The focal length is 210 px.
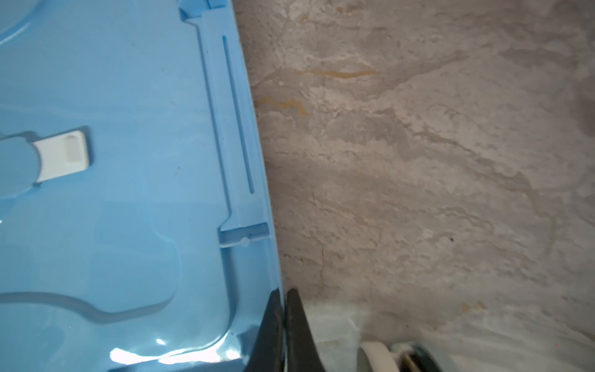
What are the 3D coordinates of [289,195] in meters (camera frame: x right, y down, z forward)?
(0.003, 0.006, 0.107)

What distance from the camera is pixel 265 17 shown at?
0.109m

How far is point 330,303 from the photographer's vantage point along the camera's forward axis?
105mm

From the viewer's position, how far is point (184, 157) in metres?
0.100

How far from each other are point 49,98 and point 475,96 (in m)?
0.211

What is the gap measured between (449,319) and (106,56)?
20.8 centimetres

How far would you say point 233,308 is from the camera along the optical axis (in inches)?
3.89

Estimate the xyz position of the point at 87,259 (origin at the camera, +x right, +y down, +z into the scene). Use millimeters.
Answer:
(-93, 34, 99)

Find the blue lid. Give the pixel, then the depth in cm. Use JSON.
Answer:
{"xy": [129, 193], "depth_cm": 10.0}

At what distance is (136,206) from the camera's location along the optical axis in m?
0.100

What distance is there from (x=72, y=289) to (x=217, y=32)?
13.4 centimetres

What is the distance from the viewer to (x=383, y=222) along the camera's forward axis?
10.5 centimetres

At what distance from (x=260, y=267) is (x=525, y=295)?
12.9cm

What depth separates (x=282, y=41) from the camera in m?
0.108

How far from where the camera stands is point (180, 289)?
0.325 feet
